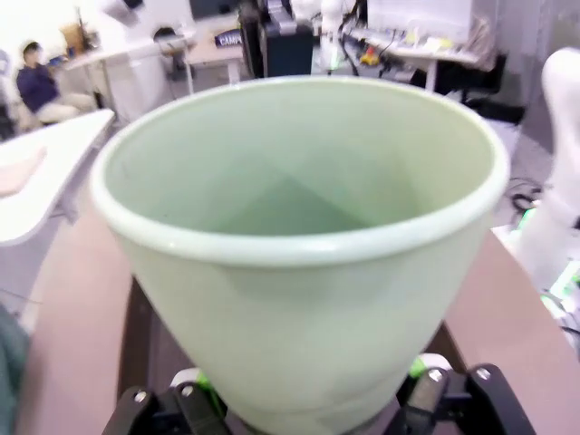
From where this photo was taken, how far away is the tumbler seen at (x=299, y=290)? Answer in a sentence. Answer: Relative to the camera, the tumbler seen at (x=299, y=290) sits at a depth of 4.8 cm.
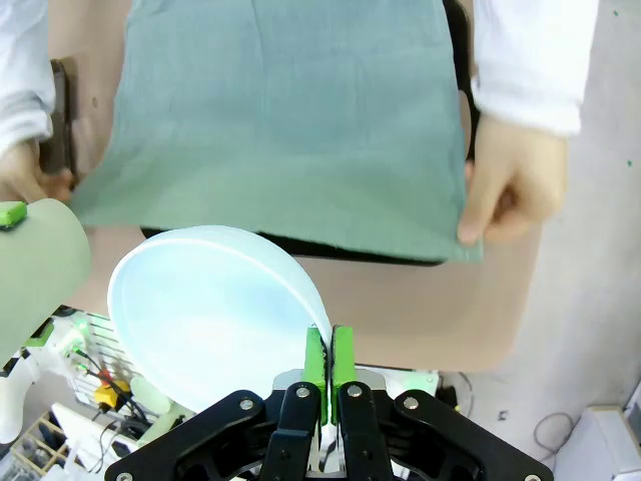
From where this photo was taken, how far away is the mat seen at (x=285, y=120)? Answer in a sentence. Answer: Relative to the camera, the mat seen at (x=285, y=120) sits at a depth of 37.7 cm.
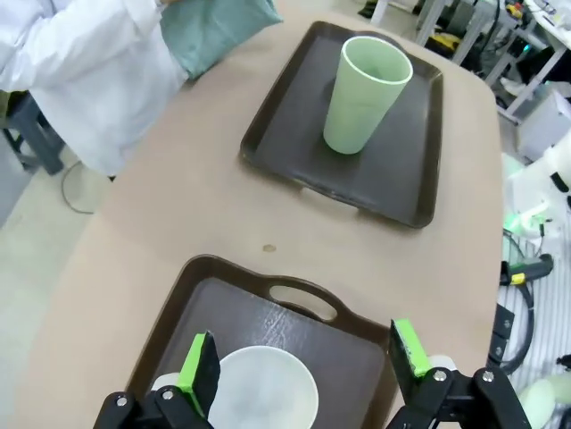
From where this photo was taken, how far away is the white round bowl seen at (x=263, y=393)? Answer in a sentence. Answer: Relative to the camera, the white round bowl seen at (x=263, y=393) sits at a depth of 32.4 cm.
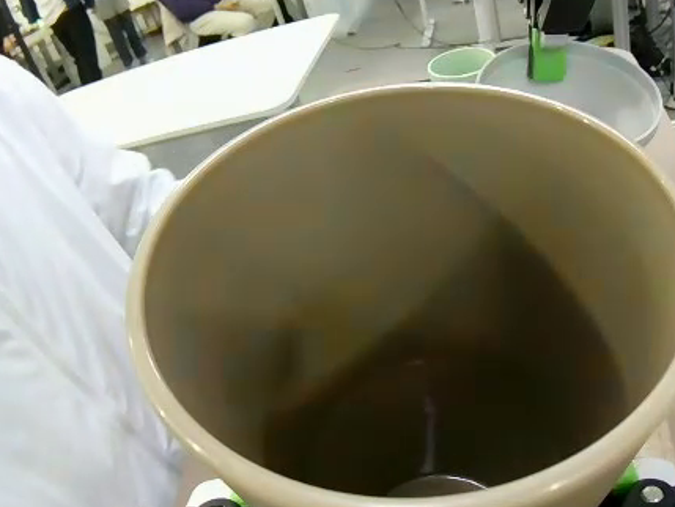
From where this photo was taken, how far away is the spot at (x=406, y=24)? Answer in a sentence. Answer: Relative to the camera, the spot at (x=406, y=24) sits at a depth of 382.2 cm.
